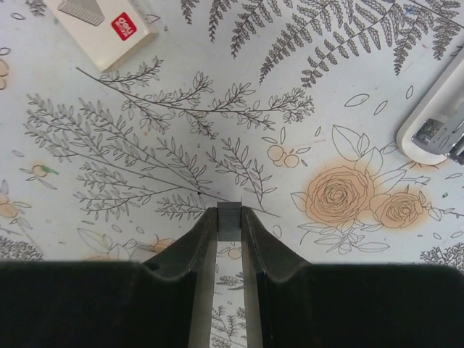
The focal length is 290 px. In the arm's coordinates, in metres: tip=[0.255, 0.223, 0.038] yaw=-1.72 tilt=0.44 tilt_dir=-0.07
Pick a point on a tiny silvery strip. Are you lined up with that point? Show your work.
Tiny silvery strip: at (92, 16)
Going straight down, the gripper lands at: (229, 213)
Gap right in the picture ≈ -0.057 m
Gap up in the picture ≈ 0.092 m
Picture right, in the arm's axes = (cos(yaw), sin(yaw)) = (cos(-1.72), sin(-1.72)) = (-0.149, -0.989)
Picture up, in the arm's axes = (-sin(yaw), cos(yaw)) = (0.989, -0.149)
Move = gap right · picture right + gap up · picture up = -0.057 · (-0.149, -0.989) + 0.092 · (0.989, -0.149) = (0.099, 0.043) m
Target = tip + move = (0.255, 0.223) + (0.099, 0.043) = (0.354, 0.266) m
Distance to move = √(0.099² + 0.043²) = 0.108 m
Lined up (within 0.02 m)? 0.108 ≥ 0.02, so no
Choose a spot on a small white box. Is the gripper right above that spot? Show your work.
Small white box: at (110, 29)
Going straight down, the gripper lands at: (229, 213)
Gap right in the picture ≈ -0.050 m
Gap up in the picture ≈ 0.086 m
Picture right, in the arm's axes = (cos(yaw), sin(yaw)) = (cos(-1.72), sin(-1.72)) = (-0.149, -0.989)
Picture up, in the arm's axes = (-sin(yaw), cos(yaw)) = (0.989, -0.149)
Move = gap right · picture right + gap up · picture up = -0.050 · (-0.149, -0.989) + 0.086 · (0.989, -0.149) = (0.093, 0.037) m
Target = tip + move = (0.255, 0.223) + (0.093, 0.037) = (0.348, 0.260) m
Distance to move = √(0.093² + 0.037²) = 0.100 m
Lined up (within 0.02 m)? 0.100 ≥ 0.02, so no
